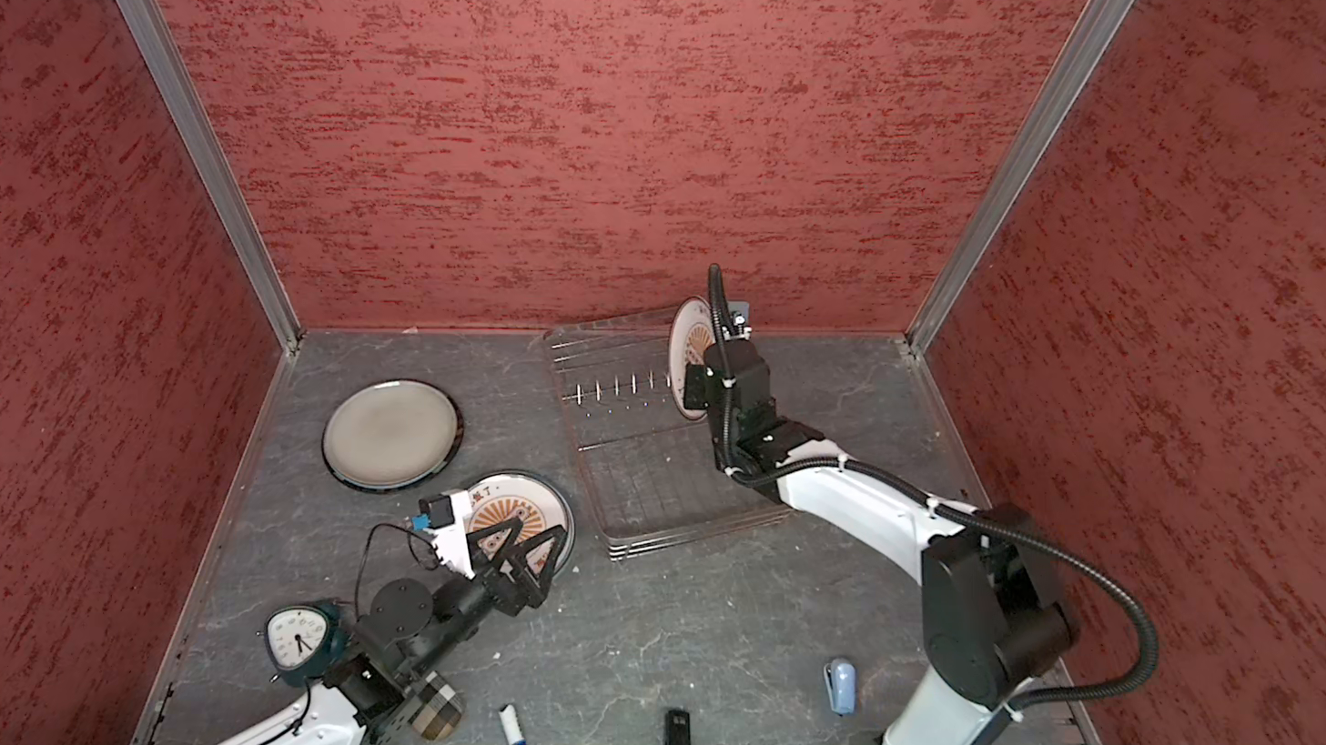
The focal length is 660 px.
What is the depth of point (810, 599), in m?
0.920
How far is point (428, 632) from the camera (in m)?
0.590
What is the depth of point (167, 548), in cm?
91.3
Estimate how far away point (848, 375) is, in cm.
120.2
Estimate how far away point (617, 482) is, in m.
1.037
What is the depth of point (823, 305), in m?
1.230
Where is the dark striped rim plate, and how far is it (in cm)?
(386, 436), 105.5 cm
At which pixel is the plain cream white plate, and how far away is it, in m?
(388, 435), 1.057 m
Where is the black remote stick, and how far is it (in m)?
(676, 726), 0.783 m
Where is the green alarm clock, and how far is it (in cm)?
(306, 640), 83.2 cm
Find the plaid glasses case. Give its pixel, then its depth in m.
(440, 708), 0.786 m
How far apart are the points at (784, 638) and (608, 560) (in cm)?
25.7
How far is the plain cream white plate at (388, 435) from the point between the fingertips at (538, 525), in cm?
39.7
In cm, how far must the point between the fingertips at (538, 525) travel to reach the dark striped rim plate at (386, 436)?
39.7
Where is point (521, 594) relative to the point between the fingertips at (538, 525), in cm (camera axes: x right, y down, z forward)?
-1.4, 5.9, -7.2
